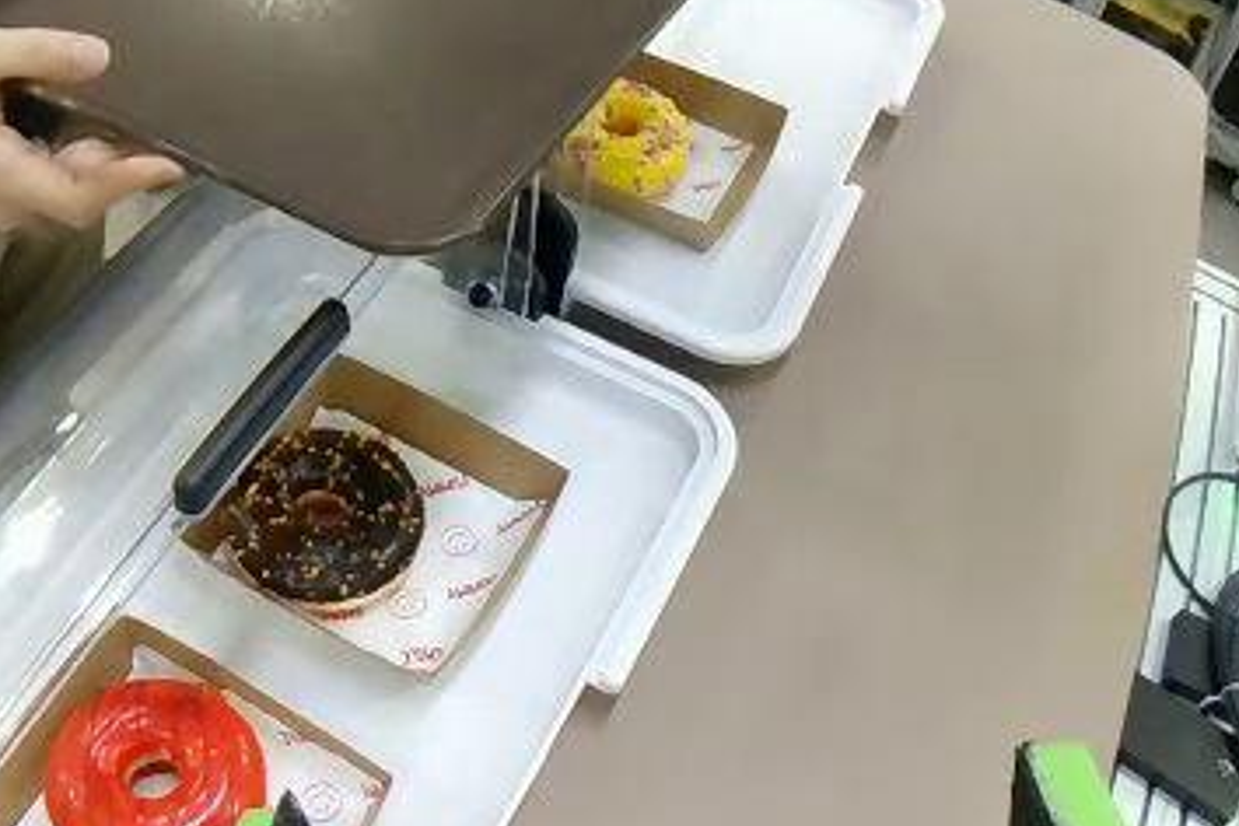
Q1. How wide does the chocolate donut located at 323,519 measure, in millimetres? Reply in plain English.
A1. I'd put it at 89 mm.

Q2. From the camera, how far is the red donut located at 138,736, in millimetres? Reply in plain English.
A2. Roughly 492 mm.

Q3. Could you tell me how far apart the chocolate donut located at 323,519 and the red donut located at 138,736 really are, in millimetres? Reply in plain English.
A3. Looks like 136 mm.

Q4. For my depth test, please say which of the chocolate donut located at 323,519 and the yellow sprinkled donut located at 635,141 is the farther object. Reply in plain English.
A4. The yellow sprinkled donut.

